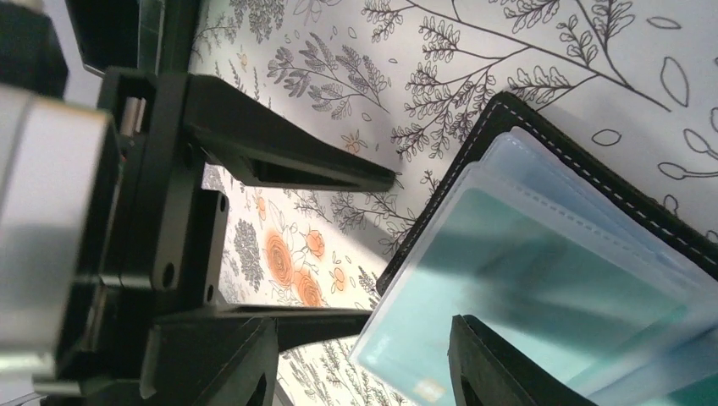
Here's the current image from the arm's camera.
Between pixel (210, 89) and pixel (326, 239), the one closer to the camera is pixel (210, 89).
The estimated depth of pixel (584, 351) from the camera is 0.092 metres.
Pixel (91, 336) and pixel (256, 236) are 0.182 metres apart.
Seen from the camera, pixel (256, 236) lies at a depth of 0.287 metres.
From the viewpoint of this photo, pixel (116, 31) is 0.342 metres away.
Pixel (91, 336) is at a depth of 0.106 metres.
